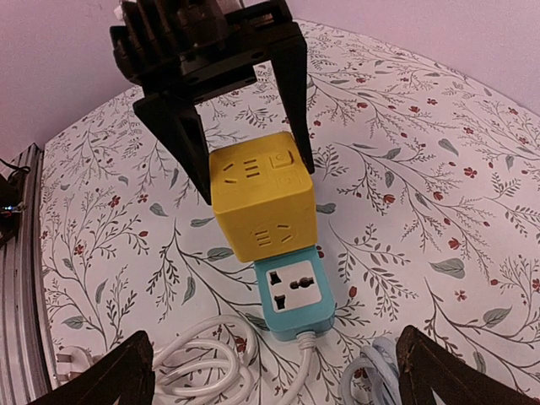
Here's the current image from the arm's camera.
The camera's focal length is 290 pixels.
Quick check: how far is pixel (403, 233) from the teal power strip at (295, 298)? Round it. 12 centimetres
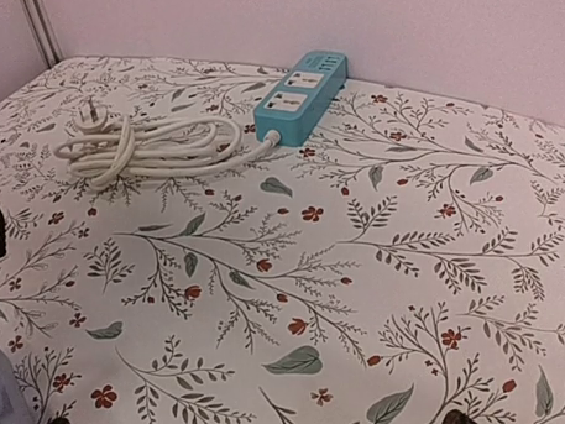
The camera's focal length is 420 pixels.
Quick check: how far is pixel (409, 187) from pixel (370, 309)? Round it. 12 centimetres
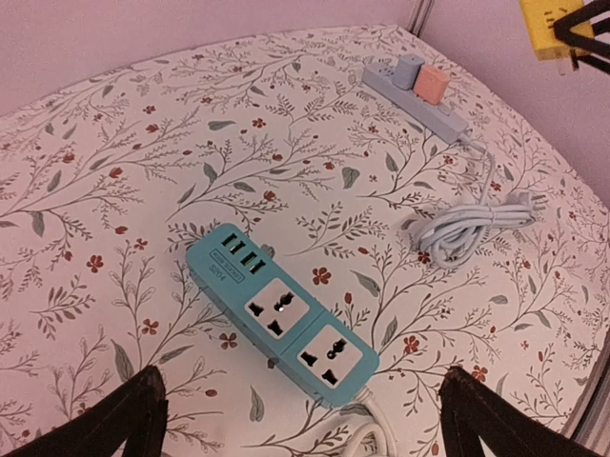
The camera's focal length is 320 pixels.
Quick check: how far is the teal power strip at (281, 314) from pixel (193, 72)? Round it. 37 centimetres
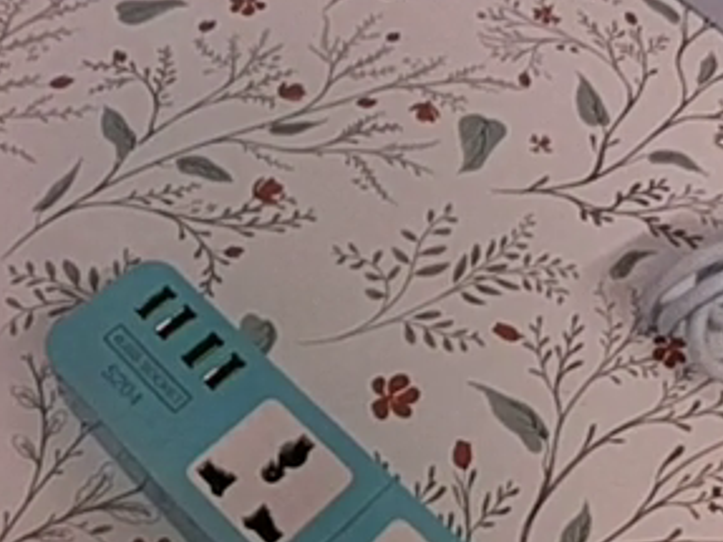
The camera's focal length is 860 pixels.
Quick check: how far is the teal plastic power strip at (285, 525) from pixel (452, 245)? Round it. 13 centimetres
